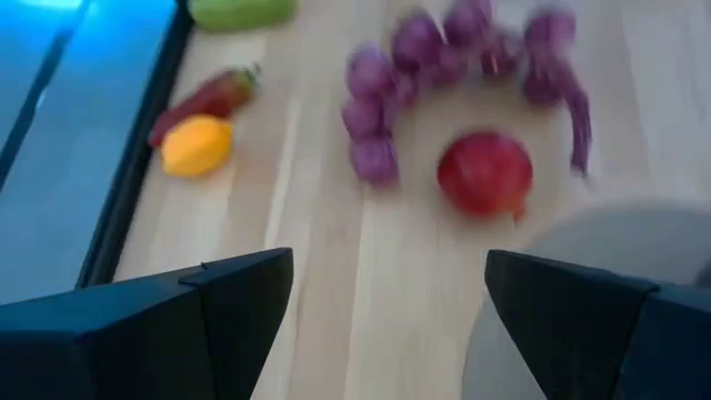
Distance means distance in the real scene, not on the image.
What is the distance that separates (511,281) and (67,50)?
631 millimetres

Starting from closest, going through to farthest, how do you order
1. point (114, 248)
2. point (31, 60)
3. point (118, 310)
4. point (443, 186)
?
point (118, 310) → point (443, 186) → point (114, 248) → point (31, 60)

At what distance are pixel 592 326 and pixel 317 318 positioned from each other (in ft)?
0.925

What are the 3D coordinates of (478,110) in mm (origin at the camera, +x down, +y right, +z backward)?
(-102, 131, -392)

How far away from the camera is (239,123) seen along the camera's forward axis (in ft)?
1.337

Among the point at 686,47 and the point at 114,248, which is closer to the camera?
the point at 114,248

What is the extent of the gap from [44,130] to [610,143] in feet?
2.141

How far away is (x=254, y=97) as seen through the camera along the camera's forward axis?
0.419 metres

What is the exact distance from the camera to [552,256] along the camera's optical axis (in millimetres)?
331

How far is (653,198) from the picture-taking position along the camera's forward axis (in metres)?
0.343

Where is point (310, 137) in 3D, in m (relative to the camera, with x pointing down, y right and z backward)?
(-0.073, -0.052, -0.395)

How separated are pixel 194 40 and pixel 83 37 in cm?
17.7

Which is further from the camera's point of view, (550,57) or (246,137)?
(246,137)

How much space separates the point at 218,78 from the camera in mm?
393

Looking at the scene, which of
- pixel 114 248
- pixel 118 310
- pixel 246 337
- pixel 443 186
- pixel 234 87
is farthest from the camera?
pixel 234 87

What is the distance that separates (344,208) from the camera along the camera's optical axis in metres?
0.363

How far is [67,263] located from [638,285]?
46.8 cm

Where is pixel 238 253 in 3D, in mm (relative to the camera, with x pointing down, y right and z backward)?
(49, -118, -355)

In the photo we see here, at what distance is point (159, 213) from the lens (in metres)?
0.375

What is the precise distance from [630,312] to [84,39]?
652 millimetres

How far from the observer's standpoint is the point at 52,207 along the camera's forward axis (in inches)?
15.74

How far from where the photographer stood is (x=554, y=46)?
0.350m

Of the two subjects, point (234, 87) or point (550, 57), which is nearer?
point (550, 57)
